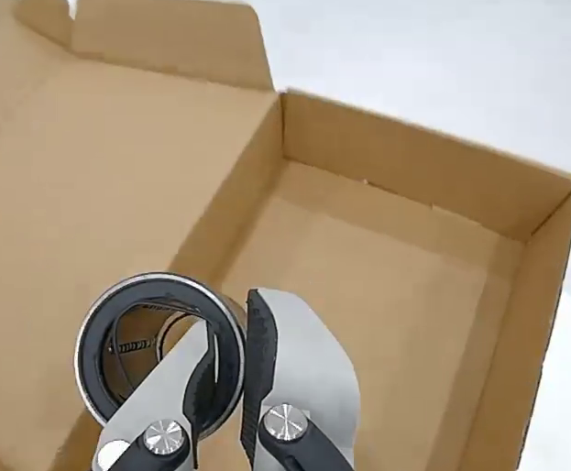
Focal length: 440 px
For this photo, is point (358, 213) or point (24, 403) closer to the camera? Point (24, 403), by the look of it.
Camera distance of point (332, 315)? 31.9 centimetres.
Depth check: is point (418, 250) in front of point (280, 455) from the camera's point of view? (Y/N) N
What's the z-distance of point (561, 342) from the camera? Close to 31.5 centimetres.
